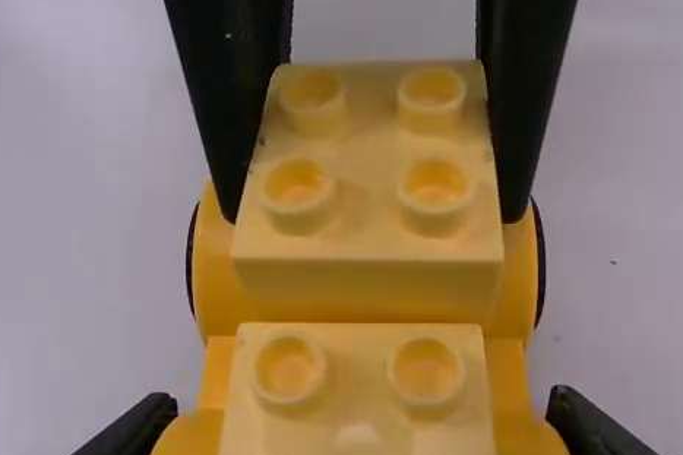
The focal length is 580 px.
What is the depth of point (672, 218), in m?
0.126
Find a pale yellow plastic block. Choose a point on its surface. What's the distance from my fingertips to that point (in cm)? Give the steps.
Where the fingertips would meet: at (358, 423), depth ≈ 9.5 cm
Pale yellow plastic block: at (357, 448), depth ≈ 6.5 cm
Forward = object depth - fingertip depth = 6.5 - 9.5 = -3.0 cm
Right of the fingertips ≈ 0.0 cm
Down from the fingertips ≈ -0.8 cm
Distance = √(forward² + right² + down²) = √((-3.0)² + 0.0² + (-0.8)²) = 3.1 cm
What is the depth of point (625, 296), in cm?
11.6
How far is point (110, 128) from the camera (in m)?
0.154
